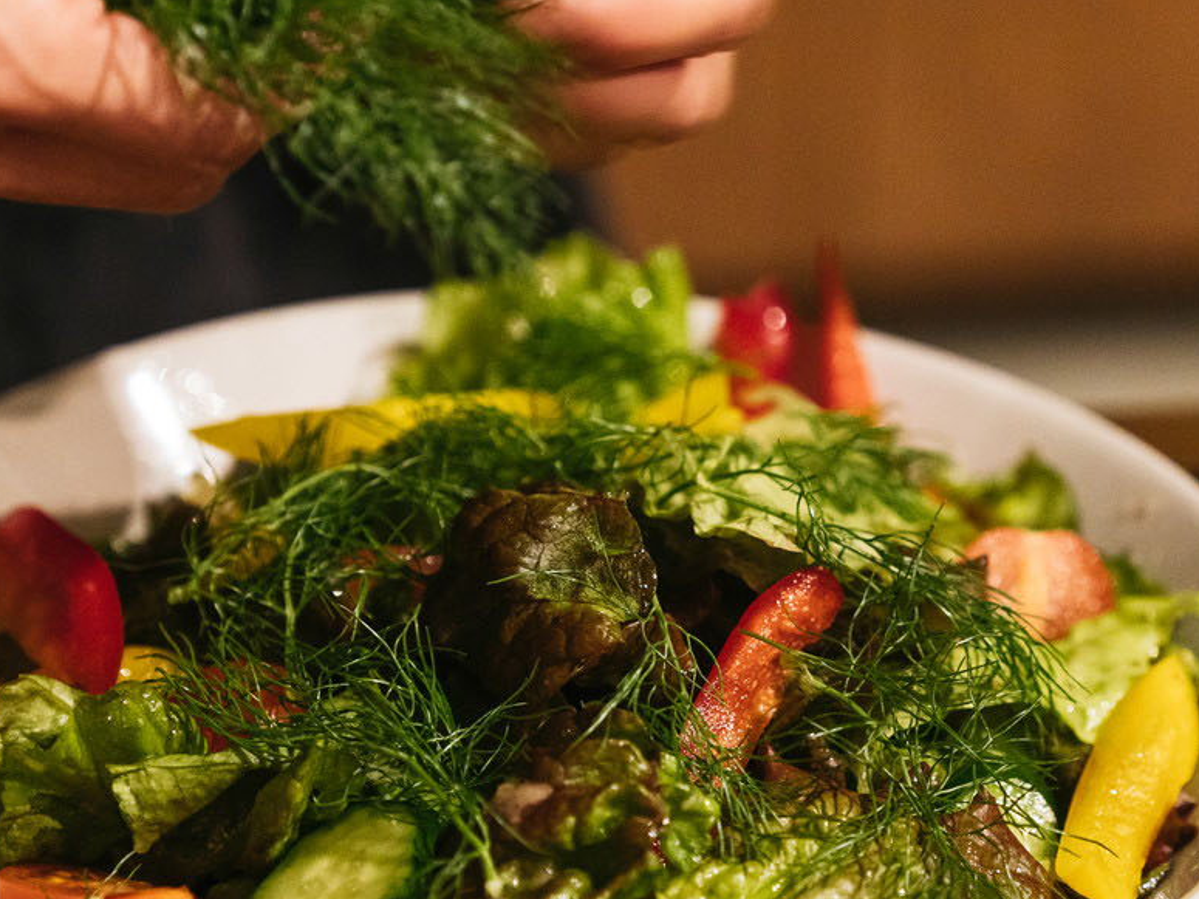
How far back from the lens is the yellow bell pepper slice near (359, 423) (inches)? 19.3 in, roughly.
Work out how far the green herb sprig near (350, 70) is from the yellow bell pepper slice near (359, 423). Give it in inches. It's about 2.9 in.
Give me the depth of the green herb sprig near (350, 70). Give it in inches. It's 17.6 in away.
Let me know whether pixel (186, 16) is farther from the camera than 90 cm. nope
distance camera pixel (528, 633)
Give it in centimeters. Pixel (528, 633) sits about 40.9 cm away.
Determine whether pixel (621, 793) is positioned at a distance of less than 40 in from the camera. yep
